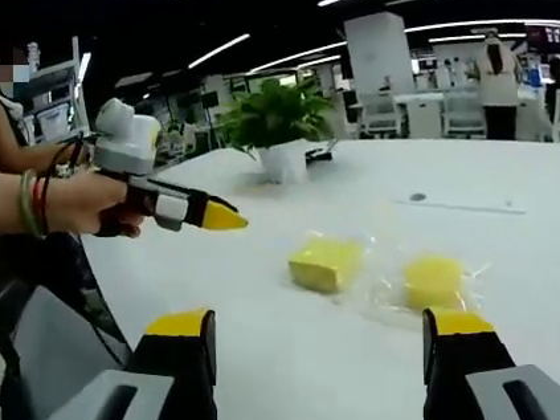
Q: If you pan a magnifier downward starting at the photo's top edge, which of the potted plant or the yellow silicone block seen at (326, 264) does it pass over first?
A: The potted plant
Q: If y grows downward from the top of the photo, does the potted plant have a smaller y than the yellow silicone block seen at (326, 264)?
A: Yes
